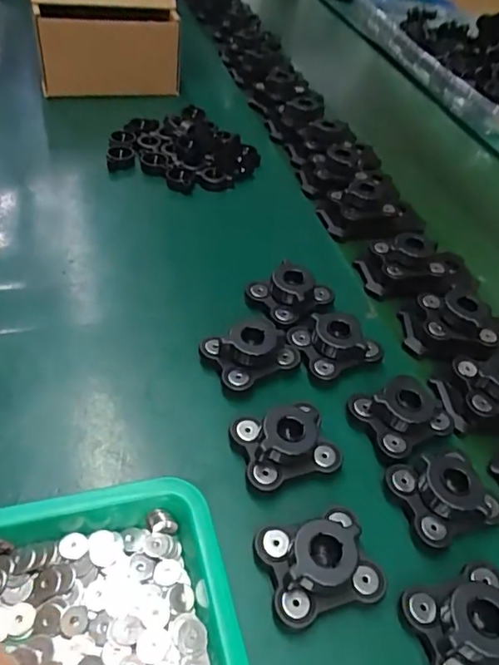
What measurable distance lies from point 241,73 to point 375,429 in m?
0.589

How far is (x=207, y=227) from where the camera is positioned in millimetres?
537

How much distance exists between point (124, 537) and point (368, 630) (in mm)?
133

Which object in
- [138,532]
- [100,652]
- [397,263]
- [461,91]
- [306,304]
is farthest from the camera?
[461,91]

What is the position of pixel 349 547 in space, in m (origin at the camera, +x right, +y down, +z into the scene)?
(0.050, 0.108, 0.264)

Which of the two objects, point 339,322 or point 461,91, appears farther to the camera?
point 461,91

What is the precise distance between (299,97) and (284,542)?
53.9 centimetres

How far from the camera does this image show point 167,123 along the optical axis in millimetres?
564

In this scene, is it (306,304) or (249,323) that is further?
(306,304)

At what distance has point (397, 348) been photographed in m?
0.413

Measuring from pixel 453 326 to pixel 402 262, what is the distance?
0.247 ft

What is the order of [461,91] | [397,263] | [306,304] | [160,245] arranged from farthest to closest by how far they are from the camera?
1. [461,91]
2. [160,245]
3. [397,263]
4. [306,304]

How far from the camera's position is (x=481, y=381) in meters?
0.358

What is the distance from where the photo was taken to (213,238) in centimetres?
54.7

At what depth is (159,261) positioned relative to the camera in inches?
23.42

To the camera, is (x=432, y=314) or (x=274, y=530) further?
(x=432, y=314)

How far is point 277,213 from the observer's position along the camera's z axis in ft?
1.739

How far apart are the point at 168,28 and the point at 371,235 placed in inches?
13.37

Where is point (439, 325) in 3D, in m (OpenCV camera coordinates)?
(0.145, -0.005, 0.402)

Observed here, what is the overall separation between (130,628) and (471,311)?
1.015 ft

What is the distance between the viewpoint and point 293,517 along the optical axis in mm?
296

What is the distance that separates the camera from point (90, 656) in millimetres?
235

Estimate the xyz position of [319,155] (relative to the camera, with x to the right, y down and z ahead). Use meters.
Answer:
(0.076, -0.192, 0.571)
